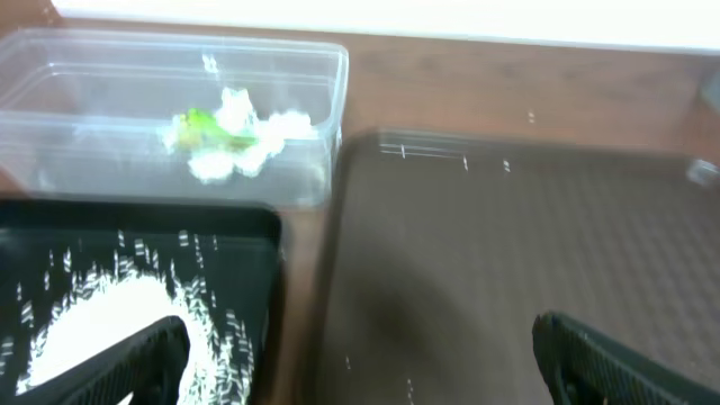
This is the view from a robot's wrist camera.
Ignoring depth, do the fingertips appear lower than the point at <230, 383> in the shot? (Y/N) N
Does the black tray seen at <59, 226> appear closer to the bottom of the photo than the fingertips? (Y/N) N
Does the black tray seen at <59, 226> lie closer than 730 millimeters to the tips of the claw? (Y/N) Y
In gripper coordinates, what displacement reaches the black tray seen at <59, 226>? left by 265 millimeters, down by 85 millimeters and forward by 203 millimeters
